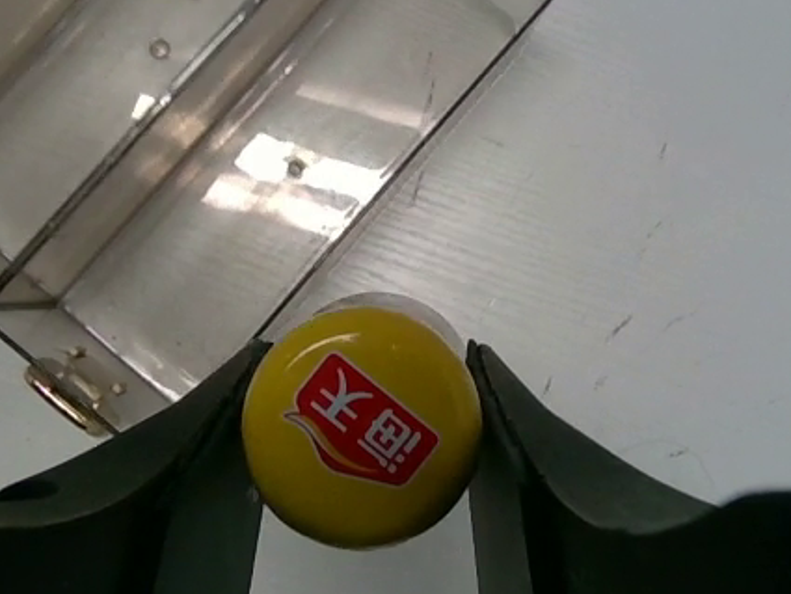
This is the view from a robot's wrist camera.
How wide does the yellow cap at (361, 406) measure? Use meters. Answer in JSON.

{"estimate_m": 0.033}

